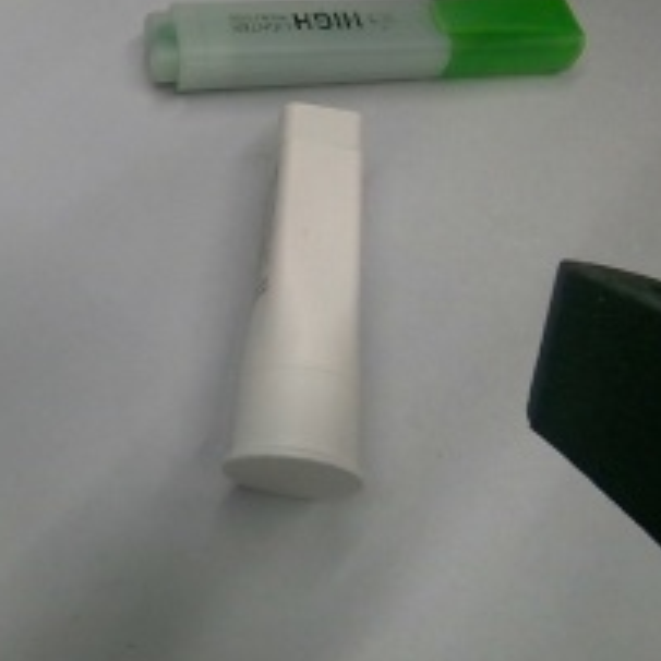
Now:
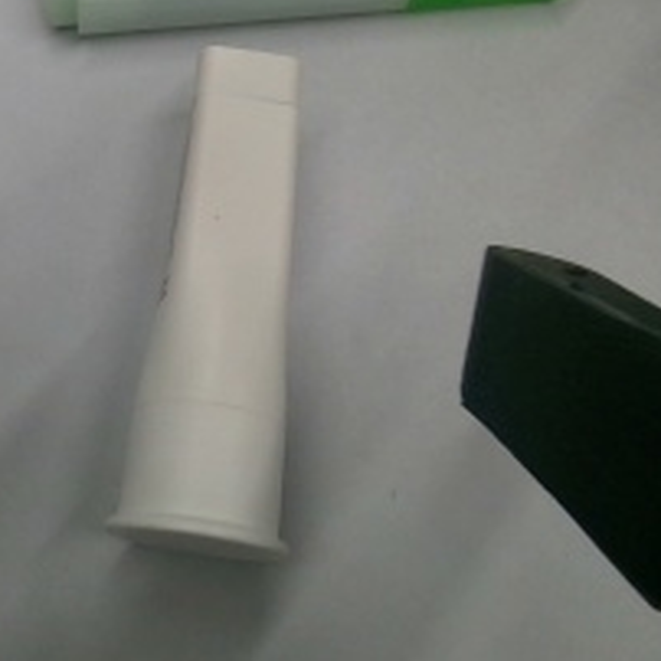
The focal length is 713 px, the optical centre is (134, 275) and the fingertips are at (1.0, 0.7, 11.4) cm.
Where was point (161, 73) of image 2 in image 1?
[244, 122]
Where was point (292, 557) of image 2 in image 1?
[362, 497]
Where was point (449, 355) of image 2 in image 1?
[485, 351]
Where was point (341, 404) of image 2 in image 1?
[397, 385]
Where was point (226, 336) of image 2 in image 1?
[315, 320]
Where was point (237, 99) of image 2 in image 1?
[314, 144]
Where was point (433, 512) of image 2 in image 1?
[474, 470]
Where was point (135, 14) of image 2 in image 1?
[227, 75]
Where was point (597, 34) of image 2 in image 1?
[596, 100]
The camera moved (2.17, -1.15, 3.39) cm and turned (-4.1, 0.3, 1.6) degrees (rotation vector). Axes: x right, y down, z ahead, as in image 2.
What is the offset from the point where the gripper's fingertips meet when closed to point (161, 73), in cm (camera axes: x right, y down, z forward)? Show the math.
In image 1: (244, 122)
Lens distortion: small
Corrected for the turn = (244, 122) rotated by (4.1, -0.3, -1.6) degrees = (237, 65)
Shift in x = 237 - 161 = 76 px
Pixels from centre = 237 - 134 = 103 px
Depth = (focal length * move right - pixels from centre * move ahead) / shift = (713 * 2.17 - 103 * 3.39) / 76 = (1547.21 - 349.17) / 76 = 1198.04 / 76 = 15.8 cm
Right of the camera = (x - centre x) * depth / focal length = (161 - 134) * 15.8 / 713 = 0.6 cm
Down from the camera = (y - centre y) * depth / focal length = (73 - 275) * 15.8 / 713 = -4.5 cm
Offset = (right, down, depth) - fingertips = (0.6, -4.5, 15.8) - (1.0, 0.7, 11.4) = (-0.4, -5.2, 4.4) cm
If I closed now, would that point be between the fingertips? no
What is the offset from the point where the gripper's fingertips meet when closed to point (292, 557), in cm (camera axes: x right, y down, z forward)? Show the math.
In image 1: (362, 497)
Lens distortion: small
Corrected for the turn = (362, 497) rotated by (4.1, -0.3, -1.6) degrees = (359, 436)
Shift in y = 436 - 557 = -121 px
Pixels from centre = 436 - 275 = 161 px
Depth = (focal length * move down - pixels from centre * move ahead) / shift = (713 * (-1.15) - 161 * 3.39) / (-121) = (-819.95 - 545.79) / (-121) = -1365.74 / (-121) = 11.3 cm
Right of the camera = (x - centre x) * depth / focal length = (292 - 134) * 11.3 / 713 = 2.5 cm
Down from the camera = (y - centre y) * depth / focal length = (557 - 275) * 11.3 / 713 = 4.5 cm
Offset = (right, down, depth) - fingertips = (2.5, 4.5, 11.3) - (1.0, 0.7, 11.4) = (1.5, 3.8, -0.1) cm
If I closed now, would that point be between the fingertips? no
